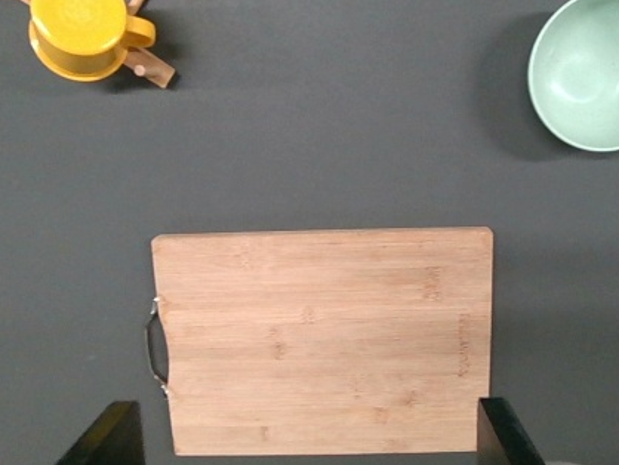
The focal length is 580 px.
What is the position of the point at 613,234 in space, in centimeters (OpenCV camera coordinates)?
(29.9, 0.2, 54.3)

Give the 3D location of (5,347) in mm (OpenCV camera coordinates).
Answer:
(-316, 119, 619)

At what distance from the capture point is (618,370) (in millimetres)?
574

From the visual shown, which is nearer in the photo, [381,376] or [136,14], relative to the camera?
[136,14]

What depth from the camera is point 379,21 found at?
51.7 cm

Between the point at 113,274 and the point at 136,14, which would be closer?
the point at 136,14

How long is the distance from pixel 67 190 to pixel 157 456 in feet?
0.980

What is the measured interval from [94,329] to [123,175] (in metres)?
0.165

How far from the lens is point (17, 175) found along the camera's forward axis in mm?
577

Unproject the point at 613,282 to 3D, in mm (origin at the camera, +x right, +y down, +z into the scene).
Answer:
(304, 50, 554)

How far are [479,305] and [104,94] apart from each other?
0.413 metres

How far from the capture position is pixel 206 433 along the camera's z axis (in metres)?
0.610

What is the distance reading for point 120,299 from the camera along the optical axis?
1.960 feet

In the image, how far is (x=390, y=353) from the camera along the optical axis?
57.3 cm

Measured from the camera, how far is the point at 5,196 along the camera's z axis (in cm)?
58.3

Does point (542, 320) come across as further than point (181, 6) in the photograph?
Yes

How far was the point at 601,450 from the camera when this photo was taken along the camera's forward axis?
1.952 feet

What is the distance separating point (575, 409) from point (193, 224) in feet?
1.438

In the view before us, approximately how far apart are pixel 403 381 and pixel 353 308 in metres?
0.093

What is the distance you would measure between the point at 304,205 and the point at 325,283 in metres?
0.079

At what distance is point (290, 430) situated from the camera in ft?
1.973
